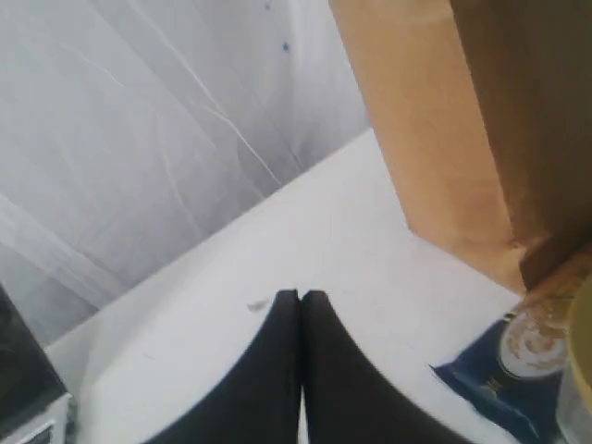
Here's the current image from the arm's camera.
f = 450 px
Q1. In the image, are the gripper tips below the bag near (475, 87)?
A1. Yes.

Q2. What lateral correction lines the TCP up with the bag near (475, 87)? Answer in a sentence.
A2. Taken left-right from the claw, the bag near (475, 87) is located 9.8 centimetres right.

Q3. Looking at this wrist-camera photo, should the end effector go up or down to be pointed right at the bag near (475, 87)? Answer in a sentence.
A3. In image space, the end effector points at the bag near (475, 87) after moving up.

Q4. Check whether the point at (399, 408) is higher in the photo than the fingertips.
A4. No.

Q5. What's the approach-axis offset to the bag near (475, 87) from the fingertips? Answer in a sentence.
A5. Measured along the approach axis, the fingertips are short of the bag near (475, 87) by 15.8 centimetres.

